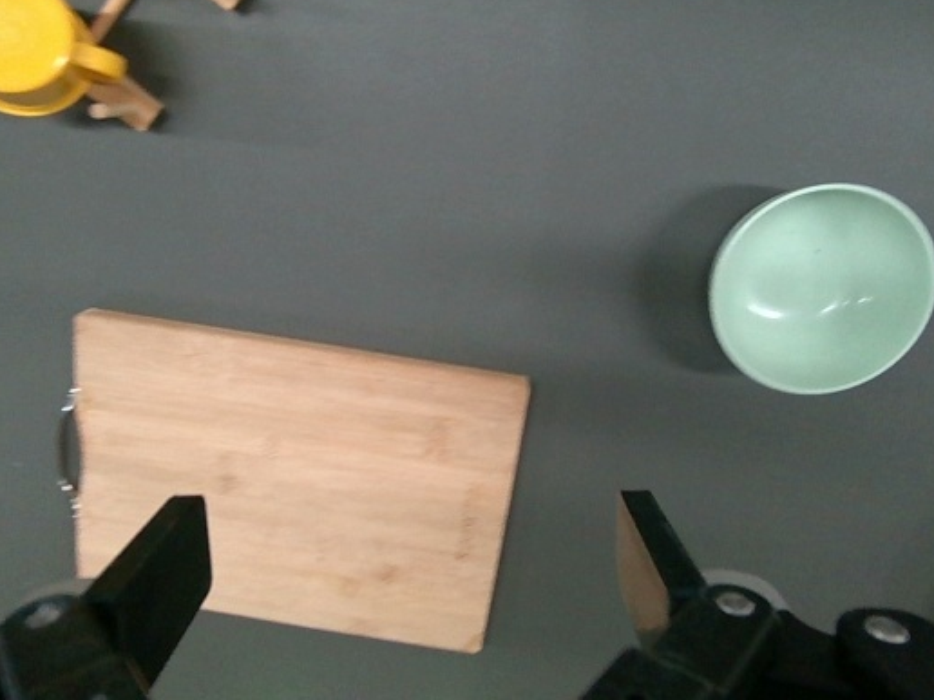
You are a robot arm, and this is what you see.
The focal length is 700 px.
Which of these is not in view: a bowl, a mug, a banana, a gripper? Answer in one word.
Banana
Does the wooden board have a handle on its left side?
Yes, there is a handle on the left edge of the wooden board.
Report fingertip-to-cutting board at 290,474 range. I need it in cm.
Approximately 38.6 cm
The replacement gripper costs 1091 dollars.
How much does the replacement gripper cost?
1091 dollars
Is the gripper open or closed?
The gripper is open.
